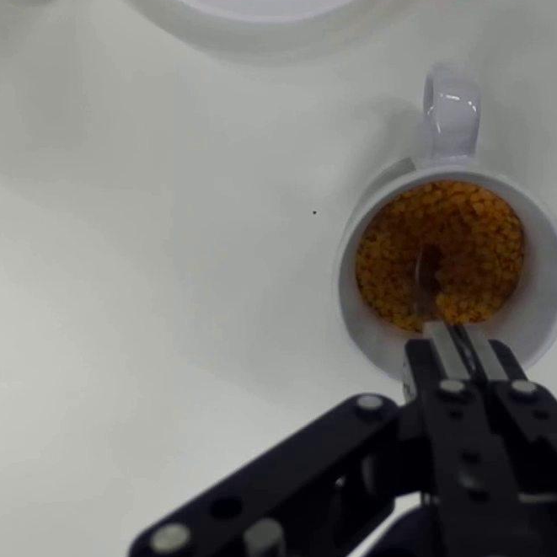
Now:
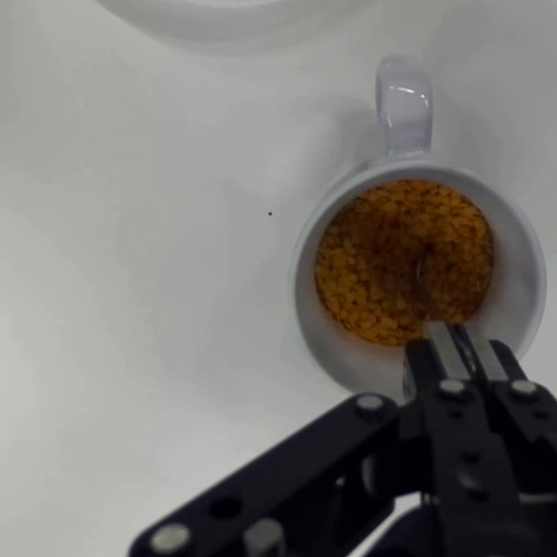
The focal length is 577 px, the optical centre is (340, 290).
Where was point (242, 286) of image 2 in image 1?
[289, 278]
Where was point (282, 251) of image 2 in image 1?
[327, 246]
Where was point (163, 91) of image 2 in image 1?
[217, 97]
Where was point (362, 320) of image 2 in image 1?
[398, 312]
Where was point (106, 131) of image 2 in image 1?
[165, 134]
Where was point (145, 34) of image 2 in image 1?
[201, 43]
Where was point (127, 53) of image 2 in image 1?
[185, 62]
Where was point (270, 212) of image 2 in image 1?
[316, 210]
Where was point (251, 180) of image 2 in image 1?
[299, 180]
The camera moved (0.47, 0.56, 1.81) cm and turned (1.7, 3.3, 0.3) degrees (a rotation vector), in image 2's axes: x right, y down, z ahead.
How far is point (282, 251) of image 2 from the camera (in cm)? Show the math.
Match in image 1: (327, 246)
Lens distortion: small
Without the rotation = (327, 246) rotated by (-1.7, -3.3, -0.3) degrees = (294, 263)
Disparity in x = 294 - 282 = 12 px
Pixels from centre = 294 - 340 = -46 px
Depth = (focal length * move right - pixels from centre * move ahead) / disparity = (577 * 0.47 - (-46) * 1.81) / 12 = (271.19 - (-83.26)) / 12 = 354.45 / 12 = 29.5 cm
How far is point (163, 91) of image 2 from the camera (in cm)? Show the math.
Match in image 1: (217, 97)
Lens distortion: small
Without the rotation = (217, 97) rotated by (-1.7, -3.3, -0.3) degrees = (182, 114)
Disparity in y = 114 - 91 = 23 px
Pixels from centre = 114 - 290 = -176 px
Depth = (focal length * move down - pixels from centre * move ahead) / disparity = (577 * 0.56 - (-176) * 1.81) / 23 = (323.12 - (-318.56)) / 23 = 641.68 / 23 = 27.9 cm
